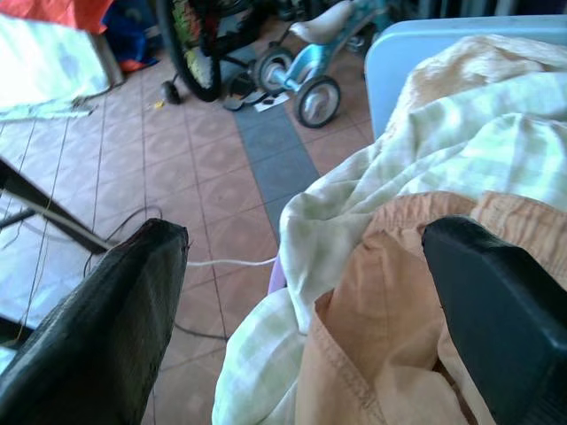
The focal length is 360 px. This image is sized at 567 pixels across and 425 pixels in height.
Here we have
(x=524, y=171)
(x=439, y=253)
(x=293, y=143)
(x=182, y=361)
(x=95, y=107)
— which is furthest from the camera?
(x=95, y=107)

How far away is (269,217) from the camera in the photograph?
103.5 cm

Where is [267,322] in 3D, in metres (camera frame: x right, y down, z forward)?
(-0.010, 0.071, 0.219)

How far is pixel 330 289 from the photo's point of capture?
0.21 metres

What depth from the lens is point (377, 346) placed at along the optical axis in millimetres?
185

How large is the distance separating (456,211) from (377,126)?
0.697 ft

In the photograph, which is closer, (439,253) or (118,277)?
(118,277)

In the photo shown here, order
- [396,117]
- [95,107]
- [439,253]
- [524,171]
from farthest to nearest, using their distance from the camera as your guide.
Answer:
[95,107] → [396,117] → [524,171] → [439,253]

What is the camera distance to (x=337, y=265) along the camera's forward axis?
0.21 meters

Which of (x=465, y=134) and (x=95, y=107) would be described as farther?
(x=95, y=107)

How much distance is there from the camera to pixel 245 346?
0.694 feet

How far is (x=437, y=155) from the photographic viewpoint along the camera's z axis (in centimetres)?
25.4

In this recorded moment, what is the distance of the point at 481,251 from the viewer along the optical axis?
7.3 centimetres

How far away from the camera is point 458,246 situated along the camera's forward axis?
0.08 m

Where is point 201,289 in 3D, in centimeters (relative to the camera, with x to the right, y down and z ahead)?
(-22.1, 22.1, 95.8)

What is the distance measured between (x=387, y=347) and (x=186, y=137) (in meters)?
1.26

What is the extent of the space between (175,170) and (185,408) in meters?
0.73

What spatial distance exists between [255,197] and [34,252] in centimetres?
75.1

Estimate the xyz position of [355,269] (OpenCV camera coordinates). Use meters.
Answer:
(0.043, 0.038, 0.214)

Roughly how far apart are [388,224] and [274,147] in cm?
98.5

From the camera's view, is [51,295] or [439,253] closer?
[439,253]

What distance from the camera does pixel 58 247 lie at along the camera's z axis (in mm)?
1152

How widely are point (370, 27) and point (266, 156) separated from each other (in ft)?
1.92
